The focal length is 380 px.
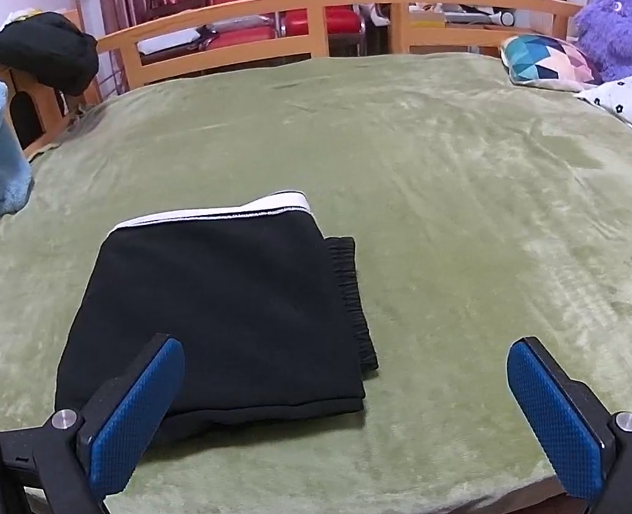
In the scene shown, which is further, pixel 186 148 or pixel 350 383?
pixel 186 148

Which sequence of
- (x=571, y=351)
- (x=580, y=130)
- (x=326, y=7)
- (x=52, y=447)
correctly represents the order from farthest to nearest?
(x=326, y=7)
(x=580, y=130)
(x=571, y=351)
(x=52, y=447)

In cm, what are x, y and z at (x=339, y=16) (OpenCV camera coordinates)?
(10.7, -126.9, 173.4)

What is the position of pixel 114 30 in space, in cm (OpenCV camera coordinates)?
(-146.2, -154.2, 206.4)

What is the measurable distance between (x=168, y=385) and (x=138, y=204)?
0.598 metres

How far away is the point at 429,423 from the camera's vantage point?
0.988 ft

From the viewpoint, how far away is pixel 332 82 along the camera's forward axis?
95.8cm

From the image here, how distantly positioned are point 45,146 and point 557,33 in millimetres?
1798

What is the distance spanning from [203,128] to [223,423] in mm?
733

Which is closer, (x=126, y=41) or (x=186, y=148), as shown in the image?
(x=186, y=148)

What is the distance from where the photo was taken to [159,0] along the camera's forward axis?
191.1cm

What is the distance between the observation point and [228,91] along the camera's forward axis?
996mm

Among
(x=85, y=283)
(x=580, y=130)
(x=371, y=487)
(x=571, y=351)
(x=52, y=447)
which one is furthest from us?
(x=580, y=130)

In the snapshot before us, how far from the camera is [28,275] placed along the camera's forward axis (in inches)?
20.17

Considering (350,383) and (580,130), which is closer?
(350,383)

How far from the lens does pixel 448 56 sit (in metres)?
1.066

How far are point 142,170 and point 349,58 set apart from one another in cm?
75.1

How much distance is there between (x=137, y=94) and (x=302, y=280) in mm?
1104

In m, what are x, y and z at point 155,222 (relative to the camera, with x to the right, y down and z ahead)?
(-0.193, -0.038, 0.430)

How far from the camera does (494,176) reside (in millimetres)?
566

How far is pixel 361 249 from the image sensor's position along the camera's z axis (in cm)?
47.5

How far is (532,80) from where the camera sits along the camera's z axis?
877mm

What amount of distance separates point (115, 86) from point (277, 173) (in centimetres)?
239.4
